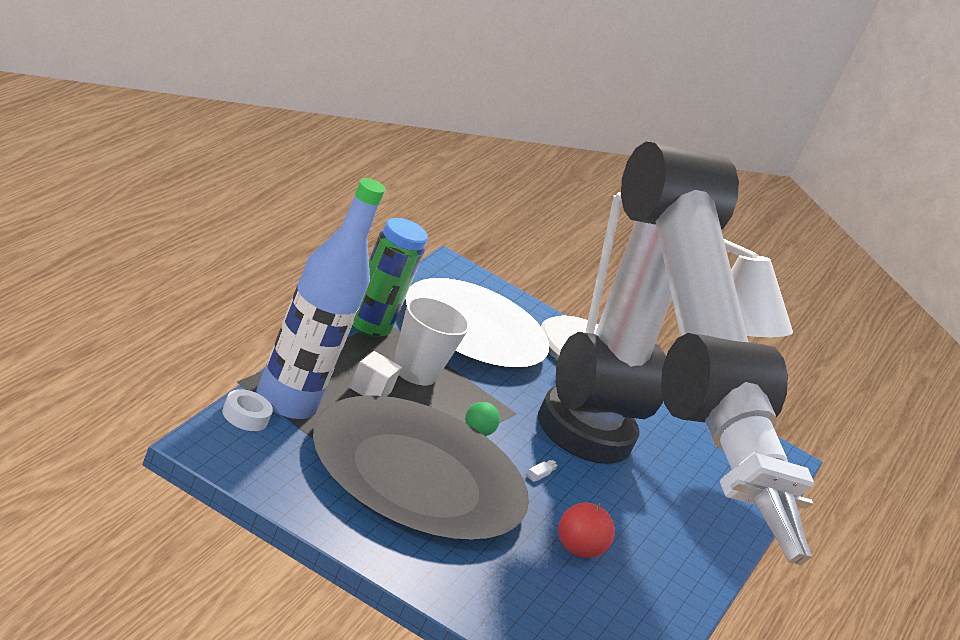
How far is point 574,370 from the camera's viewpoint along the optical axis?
100.68 inches

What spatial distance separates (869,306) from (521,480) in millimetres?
3539

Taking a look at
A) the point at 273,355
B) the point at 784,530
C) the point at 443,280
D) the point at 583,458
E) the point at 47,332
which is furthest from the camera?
the point at 47,332

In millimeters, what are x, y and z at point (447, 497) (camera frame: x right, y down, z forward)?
(-38, 206, 2367)

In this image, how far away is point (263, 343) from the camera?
4.373 m

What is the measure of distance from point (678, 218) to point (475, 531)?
0.451 meters

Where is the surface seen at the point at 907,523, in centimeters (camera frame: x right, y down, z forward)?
(100.2, 47.7, 477.9)

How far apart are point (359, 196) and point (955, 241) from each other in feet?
12.696

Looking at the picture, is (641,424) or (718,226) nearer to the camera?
(718,226)

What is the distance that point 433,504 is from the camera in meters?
2.343

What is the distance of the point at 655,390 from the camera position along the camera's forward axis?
2.555 meters

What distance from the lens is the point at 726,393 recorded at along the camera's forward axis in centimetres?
228.2

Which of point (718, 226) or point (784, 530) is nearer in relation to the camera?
point (784, 530)

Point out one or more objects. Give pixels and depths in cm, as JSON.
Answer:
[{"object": "jar", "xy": [390, 275], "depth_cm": 257.8}, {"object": "block", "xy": [375, 376], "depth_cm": 247.8}]

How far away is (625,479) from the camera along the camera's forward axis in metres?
2.564

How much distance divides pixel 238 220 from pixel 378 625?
142.0 centimetres

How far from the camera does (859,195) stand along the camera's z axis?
6184 millimetres

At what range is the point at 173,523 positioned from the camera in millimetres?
3716
